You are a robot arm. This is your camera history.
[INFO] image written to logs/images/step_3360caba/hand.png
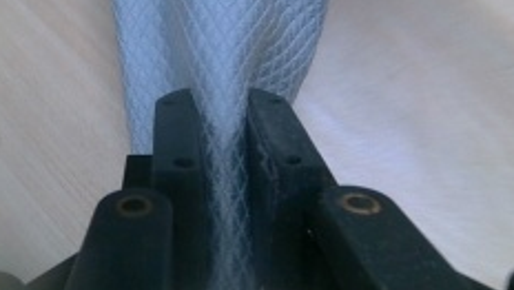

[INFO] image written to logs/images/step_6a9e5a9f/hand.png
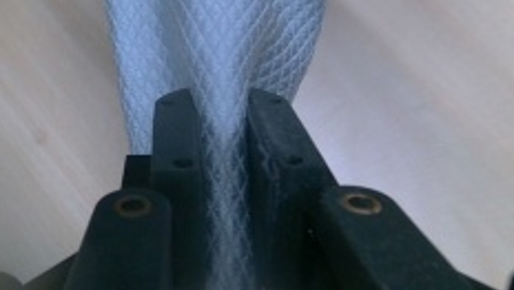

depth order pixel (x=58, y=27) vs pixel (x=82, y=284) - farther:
Pixel (x=58, y=27).
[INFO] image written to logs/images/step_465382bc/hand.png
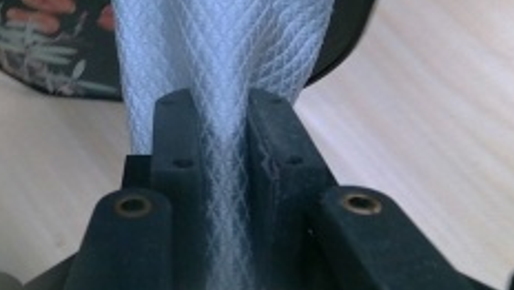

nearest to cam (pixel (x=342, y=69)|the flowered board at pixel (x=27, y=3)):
The flowered board at pixel (x=27, y=3).
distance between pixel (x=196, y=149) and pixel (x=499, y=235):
24.5 centimetres.
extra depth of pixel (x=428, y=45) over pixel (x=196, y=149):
21.6 centimetres.
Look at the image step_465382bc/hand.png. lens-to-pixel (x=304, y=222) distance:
7.9 centimetres.
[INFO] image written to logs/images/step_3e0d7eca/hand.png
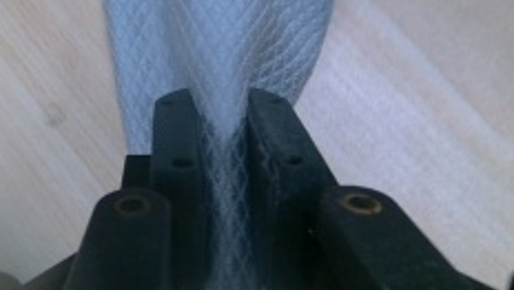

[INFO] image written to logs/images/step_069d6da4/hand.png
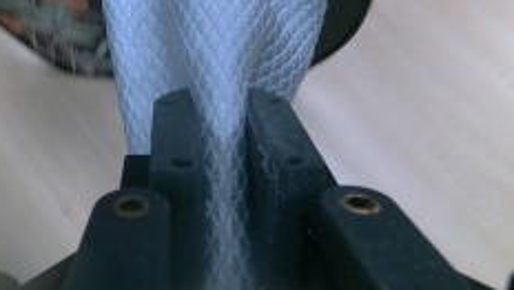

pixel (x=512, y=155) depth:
31.2 centimetres.
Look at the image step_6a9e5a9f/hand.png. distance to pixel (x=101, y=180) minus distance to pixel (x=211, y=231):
10.1 centimetres.
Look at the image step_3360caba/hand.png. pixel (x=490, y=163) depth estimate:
15.5 centimetres.
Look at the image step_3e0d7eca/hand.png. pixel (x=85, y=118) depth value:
11.9 centimetres.
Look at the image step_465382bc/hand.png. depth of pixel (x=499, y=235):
28.0 centimetres.
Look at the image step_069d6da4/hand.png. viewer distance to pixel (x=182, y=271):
7.7 centimetres.
